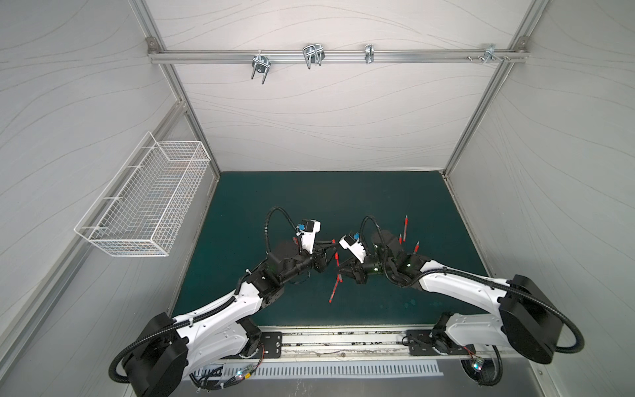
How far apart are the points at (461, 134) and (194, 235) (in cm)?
128.0
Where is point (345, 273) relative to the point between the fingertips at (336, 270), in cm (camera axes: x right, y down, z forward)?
2.8, 0.4, -1.9
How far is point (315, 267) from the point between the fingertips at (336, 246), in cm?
10.4
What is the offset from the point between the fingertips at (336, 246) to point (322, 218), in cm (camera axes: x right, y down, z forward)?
-4.4, -9.2, -4.7
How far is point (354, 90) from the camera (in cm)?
93.7
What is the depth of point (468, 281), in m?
0.515
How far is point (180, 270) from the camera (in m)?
0.951
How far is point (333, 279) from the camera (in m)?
0.884
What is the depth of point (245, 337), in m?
0.624
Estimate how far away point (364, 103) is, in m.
0.978
